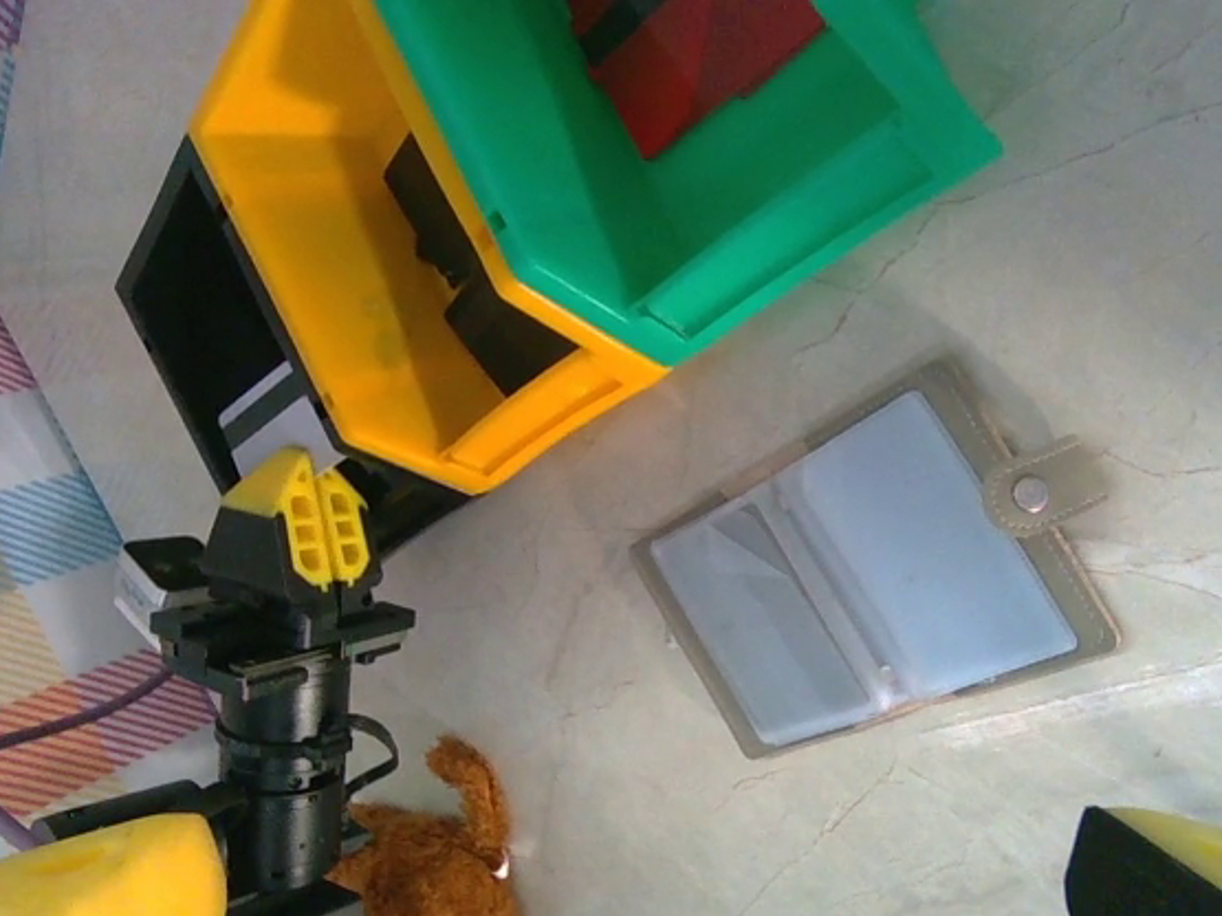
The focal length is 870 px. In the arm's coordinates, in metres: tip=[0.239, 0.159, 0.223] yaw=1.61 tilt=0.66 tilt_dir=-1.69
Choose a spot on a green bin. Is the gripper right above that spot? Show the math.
Green bin: pixel (892, 144)
Going straight down, the gripper lands at: (1079, 449)
Error right in the picture ≈ -0.049 m
Error up in the picture ≈ 0.080 m
Picture right, in the arm's axes = (cos(yaw), sin(yaw)) = (cos(1.61), sin(1.61)) = (-0.039, 0.999)
Picture up, in the arm's axes = (-sin(yaw), cos(yaw)) = (-0.999, -0.039)
Move = error right × picture right + error up × picture up = -0.049 × (-0.039, 0.999) + 0.080 × (-0.999, -0.039) = (-0.078, -0.052) m
Goal = tip + move = (0.239, 0.159) + (-0.078, -0.052) = (0.161, 0.107) m
Distance to move = √((-0.078)² + (-0.052)²) = 0.094 m
Lined up (within 0.02 m)? 0.094 ≥ 0.02, so no
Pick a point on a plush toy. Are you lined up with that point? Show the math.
Plush toy: pixel (432, 886)
Going straight down, the gripper lands at: (1079, 449)
Error right in the picture ≈ -0.276 m
Error up in the picture ≈ -0.284 m
Picture right, in the arm's axes = (cos(yaw), sin(yaw)) = (cos(1.61), sin(1.61)) = (-0.039, 0.999)
Picture up, in the arm's axes = (-sin(yaw), cos(yaw)) = (-0.999, -0.039)
Move = error right × picture right + error up × picture up = -0.276 × (-0.039, 0.999) + (-0.284) × (-0.999, -0.039) = (0.294, -0.265) m
Goal = tip + move = (0.239, 0.159) + (0.294, -0.265) = (0.533, -0.106) m
Distance to move = √(0.294² + (-0.265)²) = 0.396 m
Lined up (within 0.02 m)? 0.396 ≥ 0.02, so no
